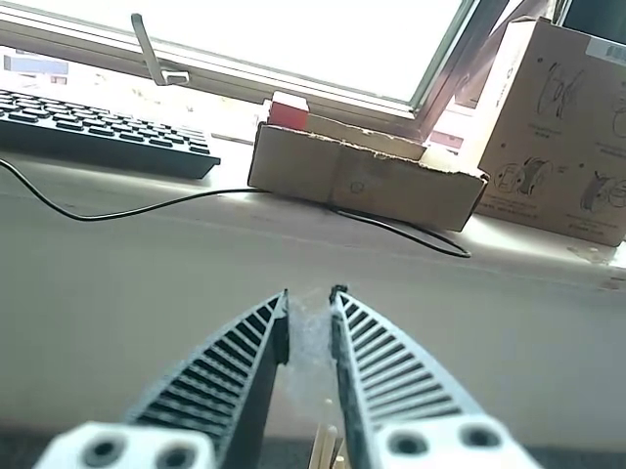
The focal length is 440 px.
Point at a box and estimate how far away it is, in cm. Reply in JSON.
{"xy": [549, 137], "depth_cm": 42.7}
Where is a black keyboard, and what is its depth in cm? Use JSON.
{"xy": [37, 126], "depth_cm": 29.2}
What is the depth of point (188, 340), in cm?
40.2
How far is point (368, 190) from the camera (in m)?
0.347
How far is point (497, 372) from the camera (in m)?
0.485
